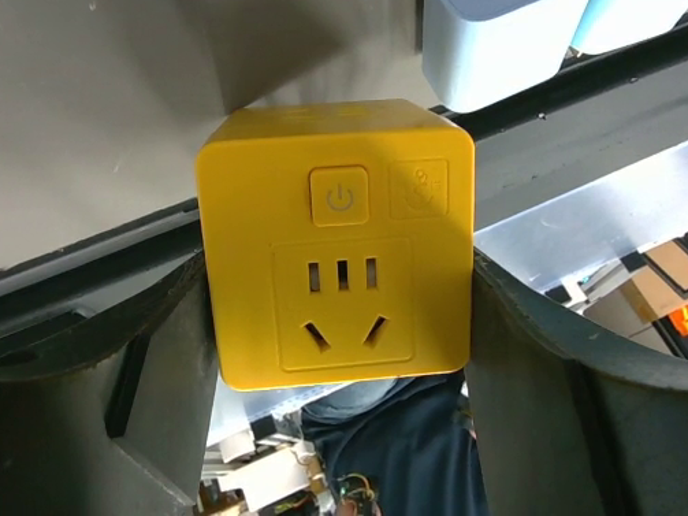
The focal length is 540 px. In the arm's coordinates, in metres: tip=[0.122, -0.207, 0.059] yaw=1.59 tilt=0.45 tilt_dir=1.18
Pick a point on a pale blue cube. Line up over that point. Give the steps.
Pale blue cube: pixel (509, 3)
Spot straight below the gripper: (275, 119)
Offset right in the picture ≈ 0.057 m
Offset up in the picture ≈ 0.047 m
Picture right, in the arm's axes = (cos(yaw), sin(yaw)) = (cos(1.59), sin(1.59)) = (-0.019, 1.000)
Picture up, in the arm's axes = (-sin(yaw), cos(yaw)) = (-1.000, -0.019)
Move = offset right × picture right + offset up × picture up = 0.057 × (-0.019, 1.000) + 0.047 × (-1.000, -0.019) = (-0.048, 0.056) m
Goal = tip + move = (0.122, -0.207) + (-0.048, 0.056) = (0.074, -0.151) m
Distance to move = √((-0.048)² + 0.056²) = 0.074 m
Already lined up (within 0.02 m)? 0.074 ≥ 0.02, so no
